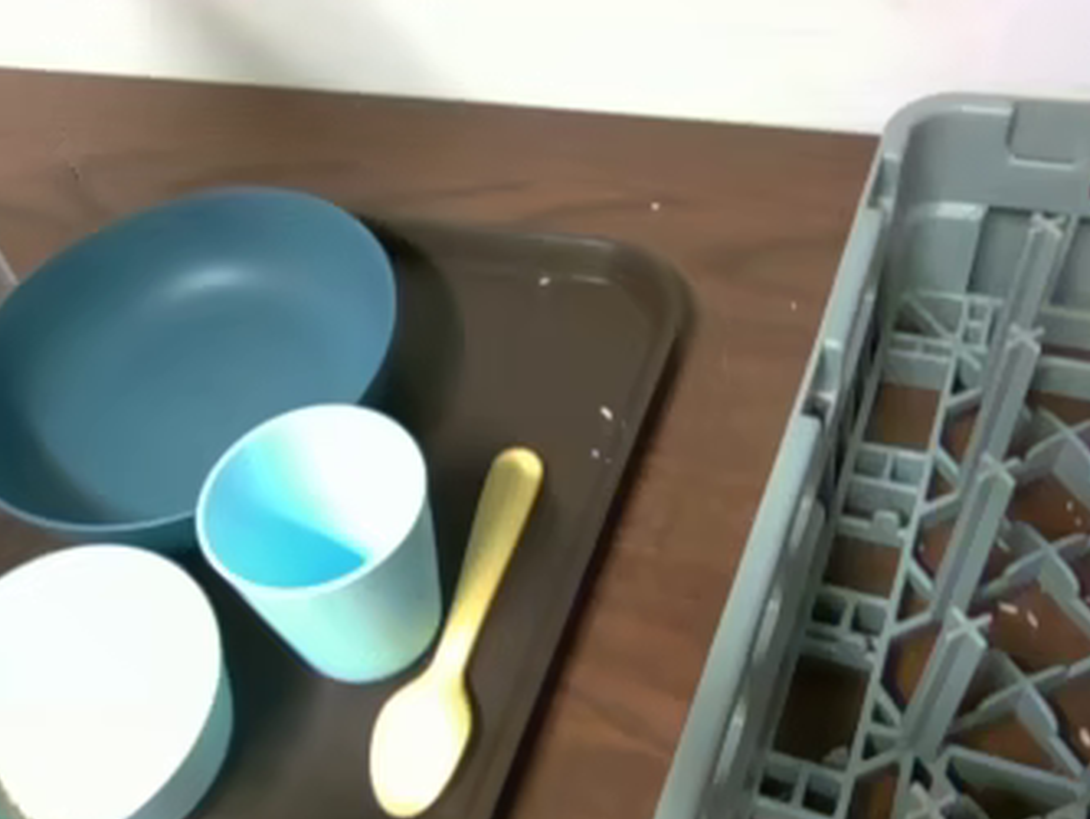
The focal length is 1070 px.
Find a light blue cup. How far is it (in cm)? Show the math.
Location: (315, 529)
Edges: (245, 435), (437, 627)
Apparent size = √((437 - 245)² + (627 - 435)²) = 272 px
Actual size ≈ 9.6 cm
Distance = focal length · actual size / apparent size = 1070 · 9.6 / 272 = 37.8 cm
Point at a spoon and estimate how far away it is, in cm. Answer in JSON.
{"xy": [423, 722], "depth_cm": 38.1}
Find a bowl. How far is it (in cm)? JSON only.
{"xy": [76, 660], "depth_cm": 41.4}
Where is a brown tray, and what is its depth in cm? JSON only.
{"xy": [541, 316], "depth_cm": 49.5}
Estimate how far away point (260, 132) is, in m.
0.627
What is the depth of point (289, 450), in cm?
37.3
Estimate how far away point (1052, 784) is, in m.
0.322
